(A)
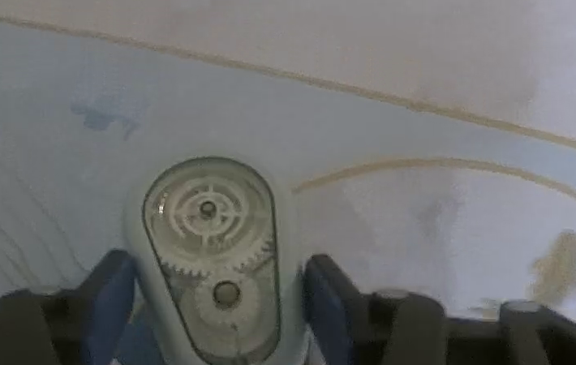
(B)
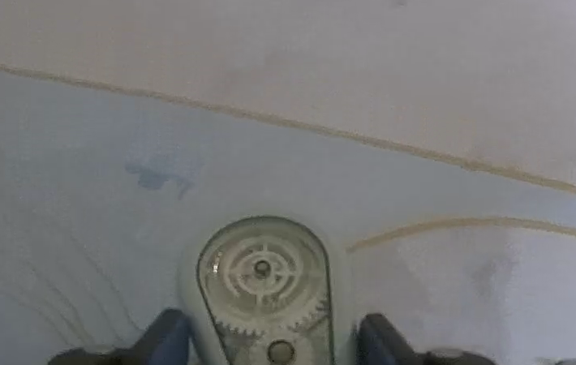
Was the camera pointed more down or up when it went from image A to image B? Up.
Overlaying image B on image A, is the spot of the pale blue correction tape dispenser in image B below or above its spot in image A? Below.
